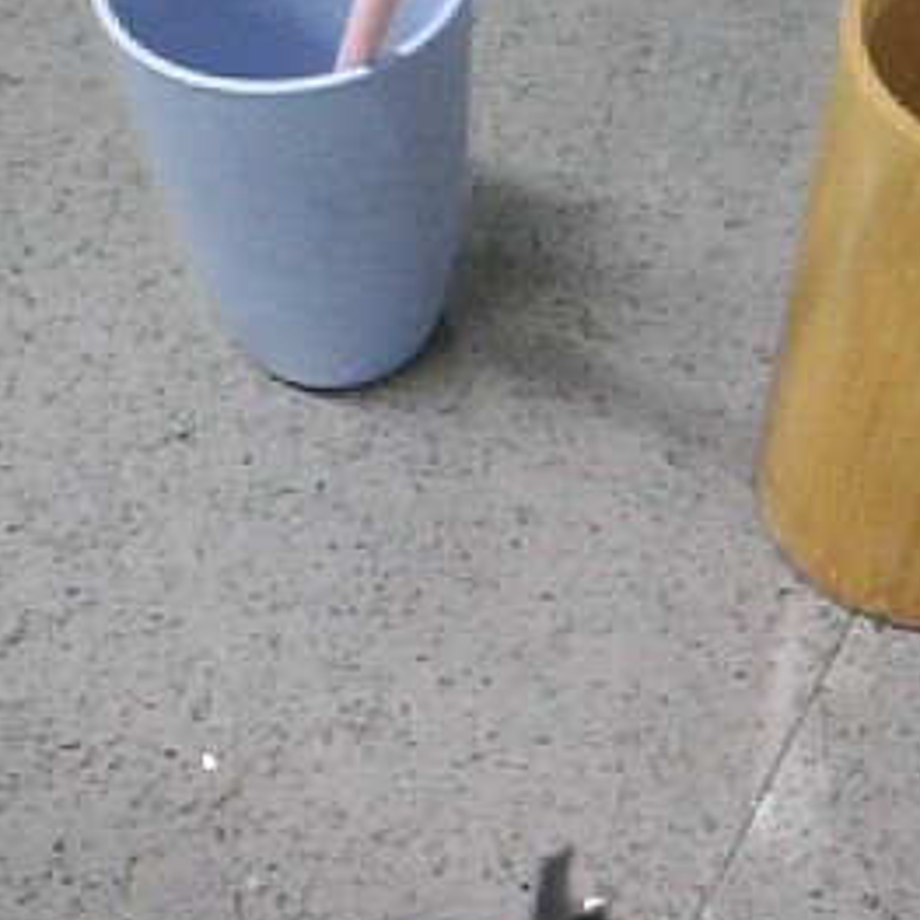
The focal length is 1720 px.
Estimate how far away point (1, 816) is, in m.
0.368
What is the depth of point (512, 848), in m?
0.361
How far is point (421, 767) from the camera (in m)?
0.372
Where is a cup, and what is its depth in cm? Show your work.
Location: (309, 180)
Opposite edges: (134, 118), (466, 118)
Span in pixels = 466 - 134 = 332 px
Actual span ≈ 7.0 cm
Depth = focal length · actual span / span in pixels = 1720 · 7.0 / 332 = 36.3 cm
